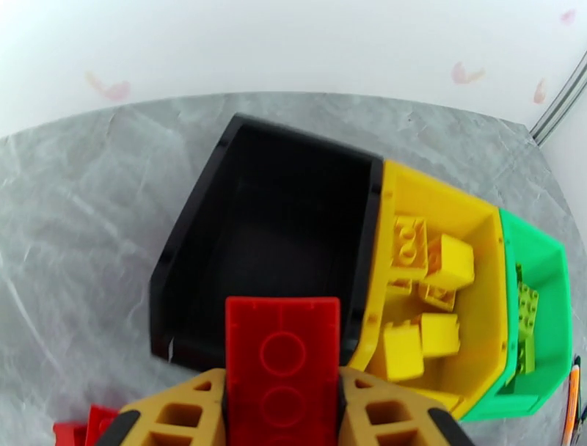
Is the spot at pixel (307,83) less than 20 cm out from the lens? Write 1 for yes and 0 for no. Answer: 0
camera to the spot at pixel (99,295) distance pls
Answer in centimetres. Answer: 21.9
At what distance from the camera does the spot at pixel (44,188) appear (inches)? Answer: 10.0
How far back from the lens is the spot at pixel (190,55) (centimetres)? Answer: 28.8
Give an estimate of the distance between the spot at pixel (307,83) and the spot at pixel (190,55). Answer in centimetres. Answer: 15.0
